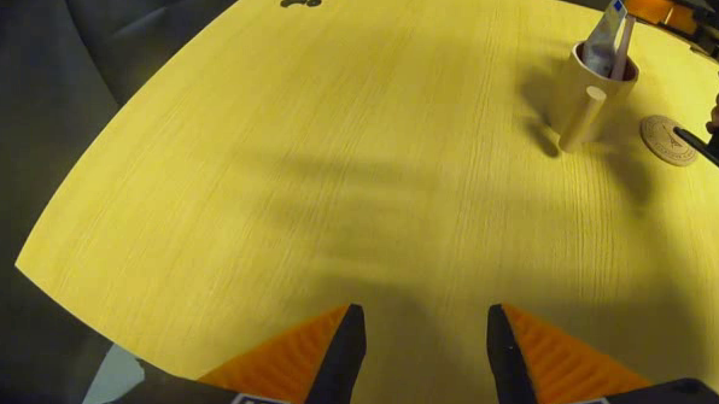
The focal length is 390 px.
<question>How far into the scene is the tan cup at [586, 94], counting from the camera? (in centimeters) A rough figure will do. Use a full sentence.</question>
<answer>The tan cup at [586, 94] appears at a camera distance of 29 centimeters.</answer>
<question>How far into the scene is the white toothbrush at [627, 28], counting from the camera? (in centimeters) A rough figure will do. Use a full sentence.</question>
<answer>The white toothbrush at [627, 28] appears at a camera distance of 27 centimeters.</answer>
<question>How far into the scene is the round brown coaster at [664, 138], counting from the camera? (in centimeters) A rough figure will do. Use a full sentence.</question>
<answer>The round brown coaster at [664, 138] appears at a camera distance of 37 centimeters.</answer>
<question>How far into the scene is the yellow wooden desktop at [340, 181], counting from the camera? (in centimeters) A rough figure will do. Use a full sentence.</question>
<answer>The yellow wooden desktop at [340, 181] appears at a camera distance of 36 centimeters.</answer>
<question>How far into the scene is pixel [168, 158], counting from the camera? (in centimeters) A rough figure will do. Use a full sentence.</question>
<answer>Pixel [168, 158] appears at a camera distance of 38 centimeters.</answer>
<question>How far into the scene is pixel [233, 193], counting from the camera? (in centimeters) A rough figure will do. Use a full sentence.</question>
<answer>Pixel [233, 193] appears at a camera distance of 36 centimeters.</answer>
